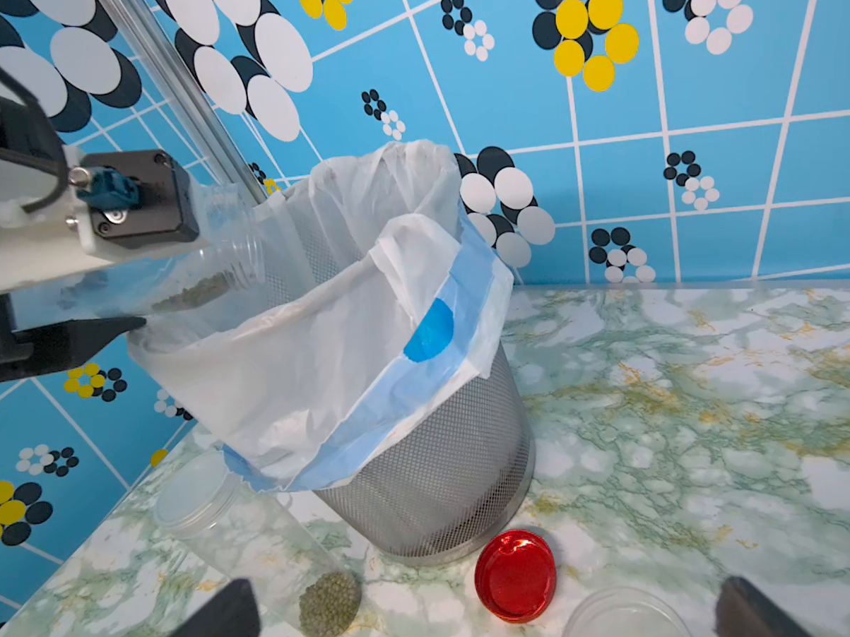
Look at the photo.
Q: Between the claim that the jar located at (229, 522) is further left than the red lid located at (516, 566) and the claim that the red lid is further left than the jar, which is correct, the second claim or the first claim?
A: the first claim
Q: If you cut the photo vertically between the red lid and the jar, would the jar be on the left-hand piece?
A: yes
